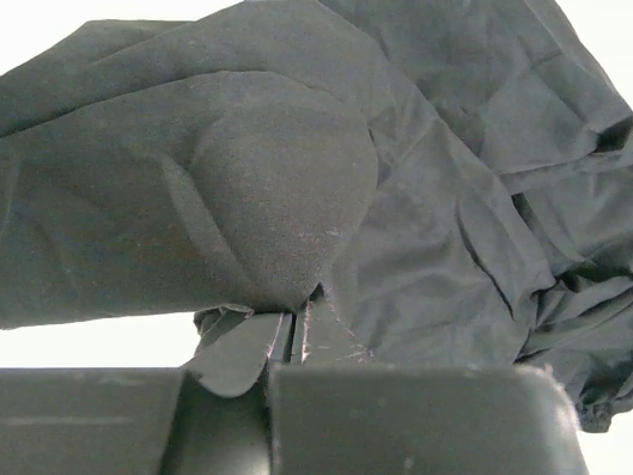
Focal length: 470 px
Prompt: Let me check the distance from the spot at pixel (280, 322) to the spot at pixel (273, 261). Give it in millimetres.
Response: ~27 mm

Prompt: Would you say the spot at pixel (273, 261) sits under 300 mm away from the camera?
Response: yes

Prompt: Which one is closer up, the spot at pixel (263, 311) or the spot at pixel (123, 186)?
Response: the spot at pixel (263, 311)

Prompt: What's farther from the viewpoint: the spot at pixel (280, 322) or the spot at pixel (443, 56)?
Response: the spot at pixel (443, 56)

Prompt: Quick one: the spot at pixel (215, 288) nearer the lens than the spot at pixel (43, 165)?
Response: yes

